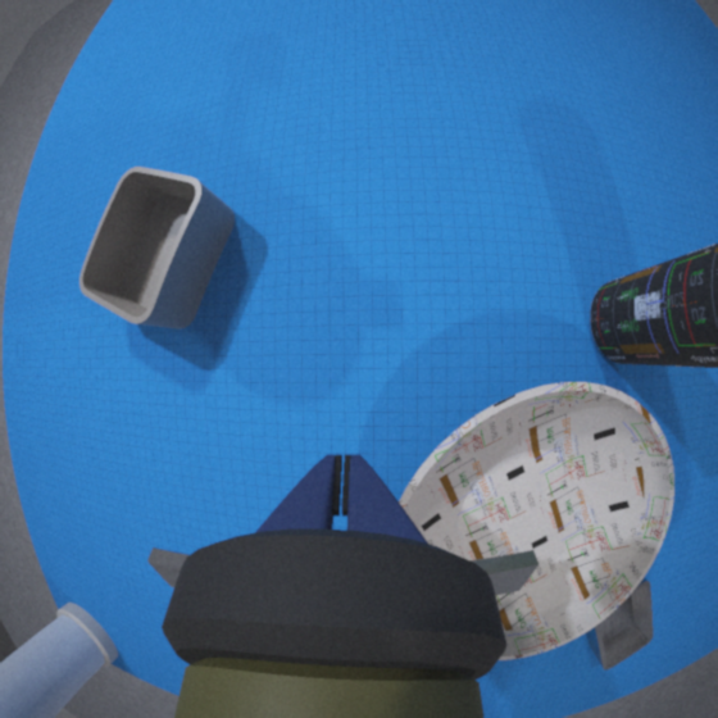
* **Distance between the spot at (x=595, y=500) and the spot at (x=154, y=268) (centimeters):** 33.2
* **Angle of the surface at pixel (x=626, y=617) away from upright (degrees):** 88
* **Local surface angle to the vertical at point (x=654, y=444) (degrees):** 21
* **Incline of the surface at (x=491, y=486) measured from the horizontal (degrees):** 0
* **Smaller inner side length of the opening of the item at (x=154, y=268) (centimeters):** 6.9
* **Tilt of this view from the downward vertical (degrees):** 6
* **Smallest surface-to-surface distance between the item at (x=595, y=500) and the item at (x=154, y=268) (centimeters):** 15.8
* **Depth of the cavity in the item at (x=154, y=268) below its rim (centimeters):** 4.0
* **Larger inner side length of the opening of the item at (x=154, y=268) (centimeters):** 8.1
